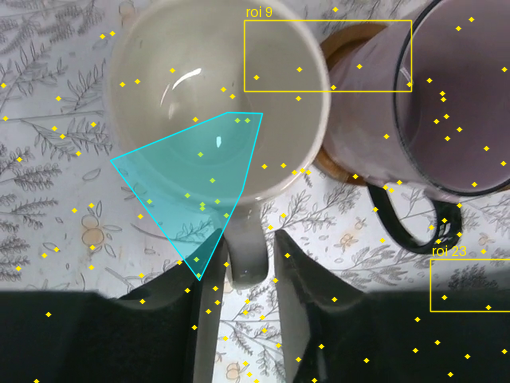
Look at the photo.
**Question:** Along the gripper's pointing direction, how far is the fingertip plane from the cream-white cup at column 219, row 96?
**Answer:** Approximately 7.9 centimeters.

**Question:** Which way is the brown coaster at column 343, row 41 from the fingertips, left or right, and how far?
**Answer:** Right by 6.0 centimeters.

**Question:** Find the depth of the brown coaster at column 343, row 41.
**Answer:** Approximately 19.9 centimeters.

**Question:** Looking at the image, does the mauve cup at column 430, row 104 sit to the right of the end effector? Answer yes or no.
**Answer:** Yes.

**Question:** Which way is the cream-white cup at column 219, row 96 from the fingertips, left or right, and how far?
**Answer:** Left by 1.8 centimeters.

